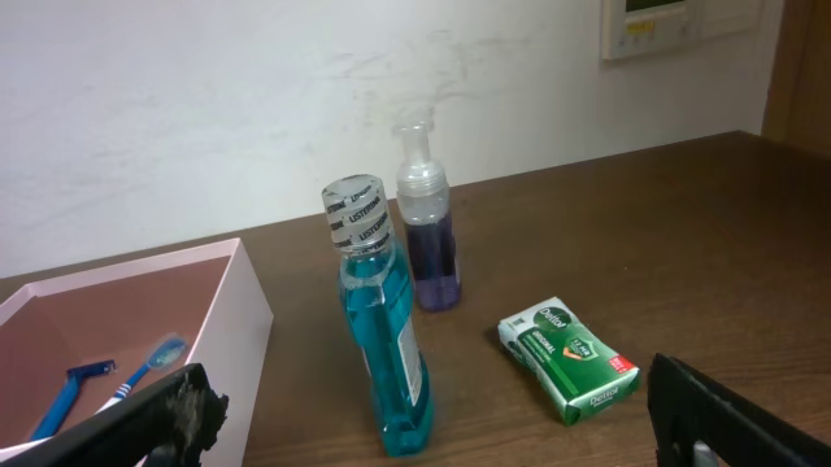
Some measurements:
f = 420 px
In image terms, the vertical direction the mouthwash bottle at (x=373, y=278) must move to reach the blue toothbrush at (x=169, y=352) is down.
In the image, the sideways direction toward the blue toothbrush at (x=169, y=352) for the gripper is left.
Moving the mouthwash bottle at (x=373, y=278) over to the blue toothbrush at (x=169, y=352) requires a horizontal shift in the frame to the left.
toward the mouthwash bottle at (x=373, y=278), the camera-relative depth direction for the blue toothbrush at (x=169, y=352): closer
